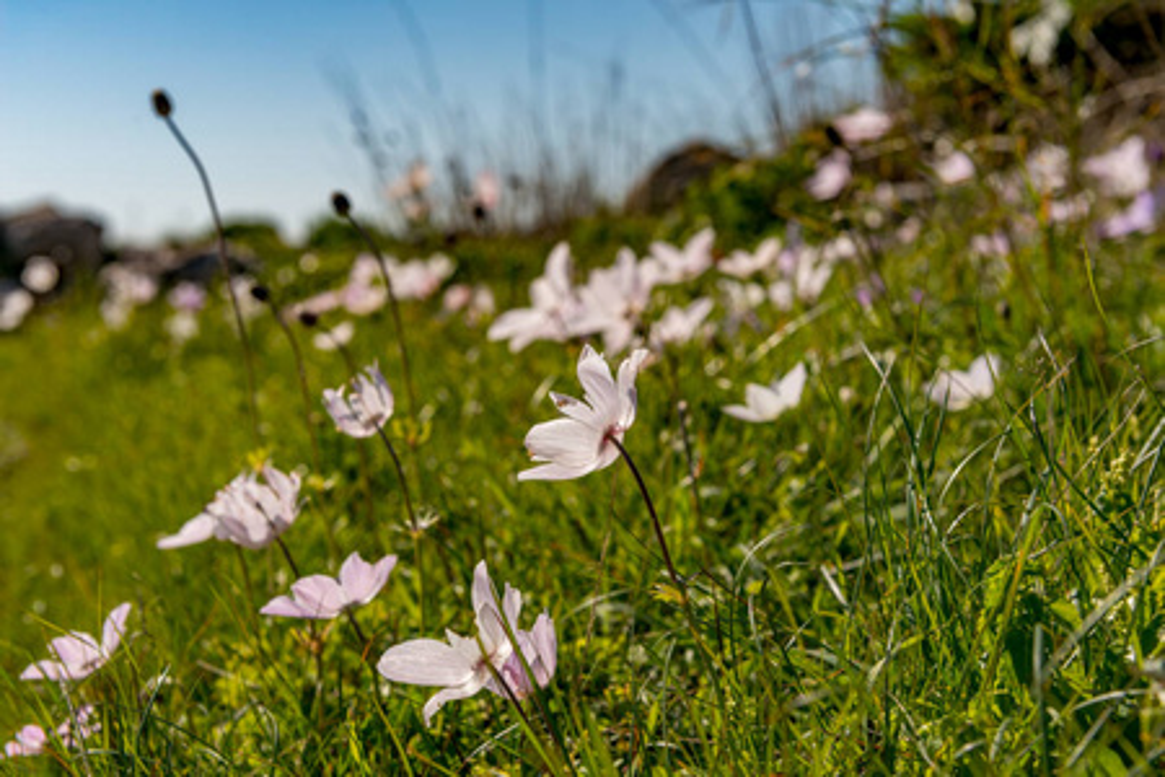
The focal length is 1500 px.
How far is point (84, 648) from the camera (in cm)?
48.3
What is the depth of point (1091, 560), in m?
0.441
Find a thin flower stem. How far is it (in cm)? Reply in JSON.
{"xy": [226, 273], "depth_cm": 60.2}
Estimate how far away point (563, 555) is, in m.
0.584
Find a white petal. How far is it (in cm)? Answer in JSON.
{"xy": [425, 664], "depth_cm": 41.4}
